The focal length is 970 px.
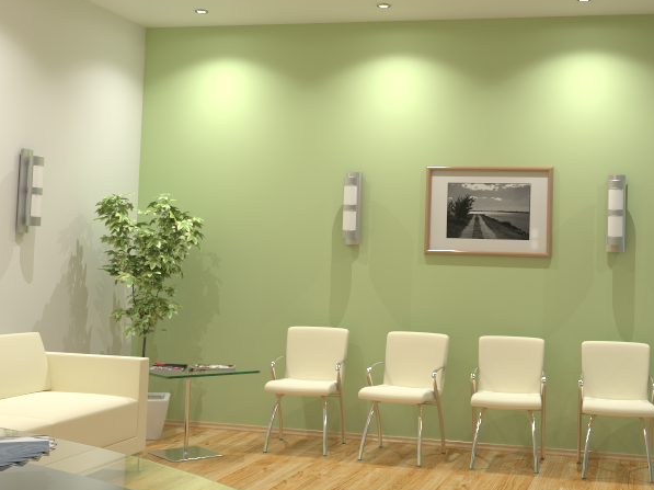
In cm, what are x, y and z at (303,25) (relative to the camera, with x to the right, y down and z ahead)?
(-19, -181, 800)

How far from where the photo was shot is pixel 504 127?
7.44m

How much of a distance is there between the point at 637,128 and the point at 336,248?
254 centimetres

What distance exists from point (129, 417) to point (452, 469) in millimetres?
2193

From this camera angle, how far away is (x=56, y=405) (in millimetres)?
5960

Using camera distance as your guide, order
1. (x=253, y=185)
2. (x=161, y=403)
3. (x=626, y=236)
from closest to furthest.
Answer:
(x=626, y=236) < (x=161, y=403) < (x=253, y=185)

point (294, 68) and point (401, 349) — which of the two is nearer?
point (401, 349)

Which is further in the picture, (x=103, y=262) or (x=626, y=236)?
(x=103, y=262)

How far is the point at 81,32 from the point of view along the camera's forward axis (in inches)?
298

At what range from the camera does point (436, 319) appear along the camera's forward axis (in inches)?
299

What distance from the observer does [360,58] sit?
783 centimetres

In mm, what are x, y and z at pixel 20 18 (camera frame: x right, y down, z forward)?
(-2104, -1567, 6859)

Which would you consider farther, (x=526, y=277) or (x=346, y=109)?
(x=346, y=109)

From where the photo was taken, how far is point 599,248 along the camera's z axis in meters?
7.19

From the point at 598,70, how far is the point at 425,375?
2.66 m

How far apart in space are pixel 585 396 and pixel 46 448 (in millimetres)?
5866

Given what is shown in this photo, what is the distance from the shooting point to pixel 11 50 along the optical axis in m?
6.79

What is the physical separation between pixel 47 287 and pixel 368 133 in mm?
2686

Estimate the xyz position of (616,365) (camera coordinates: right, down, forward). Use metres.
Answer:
(2.10, 0.88, 6.96)

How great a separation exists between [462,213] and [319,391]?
5.79 feet

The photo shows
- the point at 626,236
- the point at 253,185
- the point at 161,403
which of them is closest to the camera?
the point at 626,236

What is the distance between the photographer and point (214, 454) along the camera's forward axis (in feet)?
23.3

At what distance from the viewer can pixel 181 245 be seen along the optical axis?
317 inches
